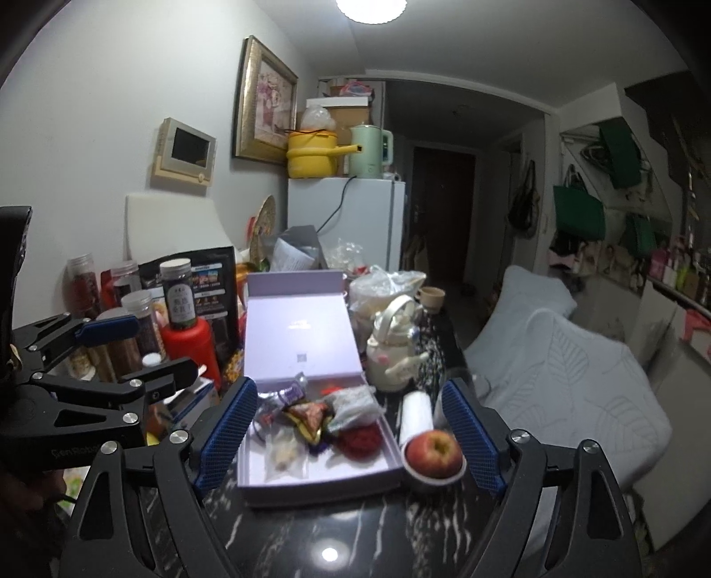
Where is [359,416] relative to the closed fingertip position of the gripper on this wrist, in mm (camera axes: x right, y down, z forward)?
(13, 129, 249)

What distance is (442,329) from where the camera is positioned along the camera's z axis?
82.1 centimetres

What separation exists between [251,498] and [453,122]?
3.125 metres

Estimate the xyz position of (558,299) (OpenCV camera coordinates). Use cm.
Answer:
(63.1, -1.1, 65.5)

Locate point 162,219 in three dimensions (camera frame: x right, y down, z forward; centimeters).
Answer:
(-45.8, -20.5, 53.2)

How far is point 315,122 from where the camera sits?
92.7cm

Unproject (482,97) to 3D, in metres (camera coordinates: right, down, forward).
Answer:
(0.986, -1.537, 1.431)

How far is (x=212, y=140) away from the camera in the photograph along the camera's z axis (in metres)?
0.628

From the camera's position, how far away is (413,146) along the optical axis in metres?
3.343

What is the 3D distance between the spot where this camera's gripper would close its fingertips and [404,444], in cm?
28.2

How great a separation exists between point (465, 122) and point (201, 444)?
3047mm

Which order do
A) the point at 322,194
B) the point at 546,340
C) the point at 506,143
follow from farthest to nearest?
1. the point at 506,143
2. the point at 322,194
3. the point at 546,340

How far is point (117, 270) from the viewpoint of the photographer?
0.355 m

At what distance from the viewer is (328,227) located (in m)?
1.150

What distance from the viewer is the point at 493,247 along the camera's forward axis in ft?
9.820

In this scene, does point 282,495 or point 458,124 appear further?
point 458,124

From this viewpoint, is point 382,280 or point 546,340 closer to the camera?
point 546,340

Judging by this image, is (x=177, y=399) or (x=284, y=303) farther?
(x=284, y=303)

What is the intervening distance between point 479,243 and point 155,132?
3.742m

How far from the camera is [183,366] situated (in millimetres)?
135

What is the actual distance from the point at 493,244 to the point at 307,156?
2784 mm

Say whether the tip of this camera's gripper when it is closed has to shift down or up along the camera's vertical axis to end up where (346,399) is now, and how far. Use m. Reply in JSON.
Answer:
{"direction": "down", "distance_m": 0.108}

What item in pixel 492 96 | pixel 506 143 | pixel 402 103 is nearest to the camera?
pixel 492 96

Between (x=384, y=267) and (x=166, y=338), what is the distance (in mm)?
940

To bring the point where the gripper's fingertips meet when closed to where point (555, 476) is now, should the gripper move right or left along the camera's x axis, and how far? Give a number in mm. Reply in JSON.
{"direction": "right", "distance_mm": 67}

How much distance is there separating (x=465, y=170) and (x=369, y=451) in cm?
393.9

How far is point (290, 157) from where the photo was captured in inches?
40.68
